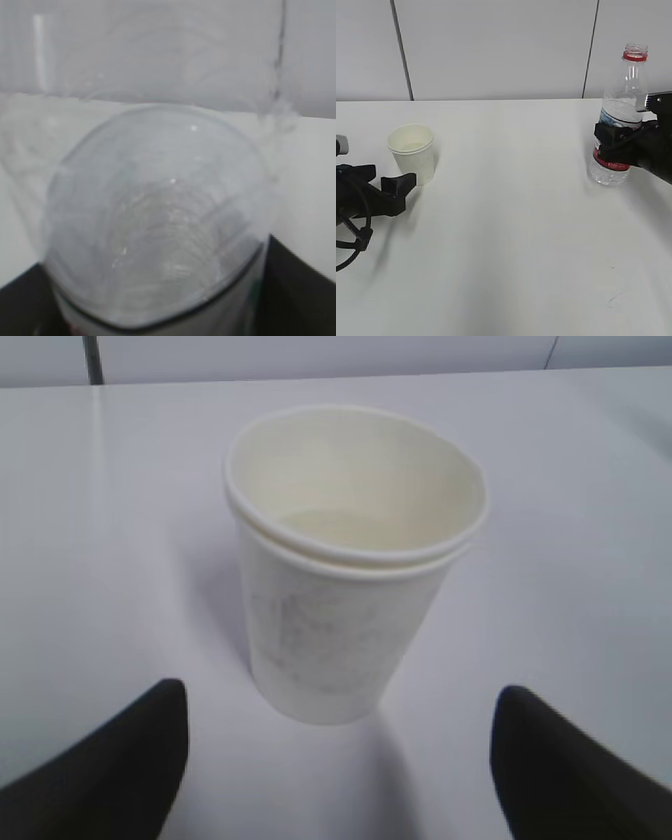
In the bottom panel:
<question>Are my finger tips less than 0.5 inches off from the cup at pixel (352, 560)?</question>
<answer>No</answer>
